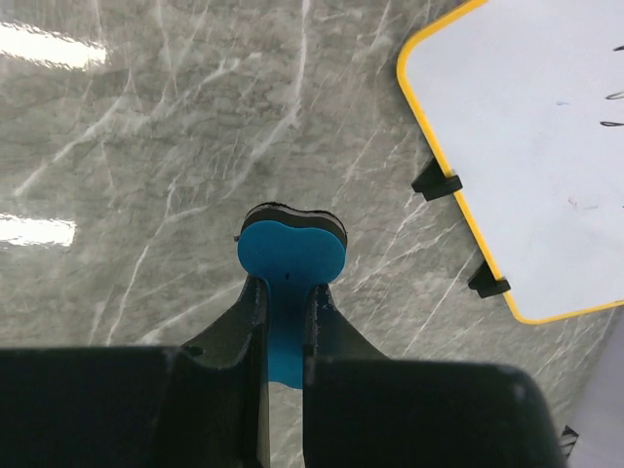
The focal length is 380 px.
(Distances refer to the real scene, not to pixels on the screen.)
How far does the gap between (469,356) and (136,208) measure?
0.417 m

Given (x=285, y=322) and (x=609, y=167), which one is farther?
(x=609, y=167)

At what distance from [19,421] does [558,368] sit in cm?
70.9

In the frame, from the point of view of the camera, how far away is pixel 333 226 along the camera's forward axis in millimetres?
129

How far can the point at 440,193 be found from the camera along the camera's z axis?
0.313 meters

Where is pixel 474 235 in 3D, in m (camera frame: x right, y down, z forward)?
(0.154, -0.001, 0.357)

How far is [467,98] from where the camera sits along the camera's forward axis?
276 millimetres

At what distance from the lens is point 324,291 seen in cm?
12.4

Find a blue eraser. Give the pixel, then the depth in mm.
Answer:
[291,254], 125 mm

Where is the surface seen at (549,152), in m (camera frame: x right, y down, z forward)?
(0.186, -0.065, 0.294)

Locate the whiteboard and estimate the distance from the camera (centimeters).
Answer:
(536, 147), 29.3 centimeters

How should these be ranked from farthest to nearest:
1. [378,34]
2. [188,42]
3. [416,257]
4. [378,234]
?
[416,257] > [378,234] > [378,34] > [188,42]

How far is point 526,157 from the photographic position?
0.984 feet

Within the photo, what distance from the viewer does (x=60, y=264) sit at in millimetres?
240

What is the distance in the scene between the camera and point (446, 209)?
0.364 metres

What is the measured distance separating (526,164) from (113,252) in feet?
1.034

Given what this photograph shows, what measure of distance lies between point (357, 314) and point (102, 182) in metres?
0.241

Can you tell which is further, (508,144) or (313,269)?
(508,144)

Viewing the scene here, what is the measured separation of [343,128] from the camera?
289 millimetres
